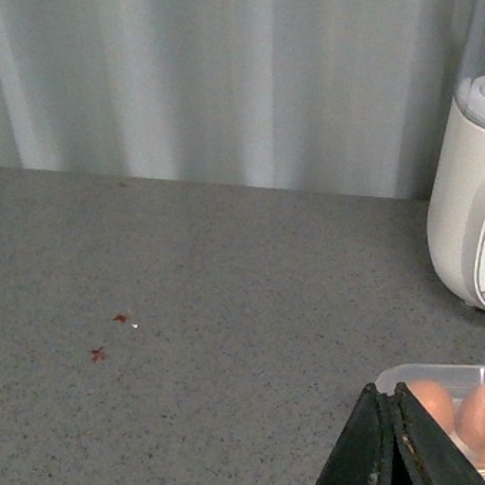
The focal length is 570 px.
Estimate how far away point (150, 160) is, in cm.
69.0
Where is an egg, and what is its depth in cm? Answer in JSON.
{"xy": [429, 391], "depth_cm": 33.8}
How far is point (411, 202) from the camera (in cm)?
73.2
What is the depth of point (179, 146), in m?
0.678
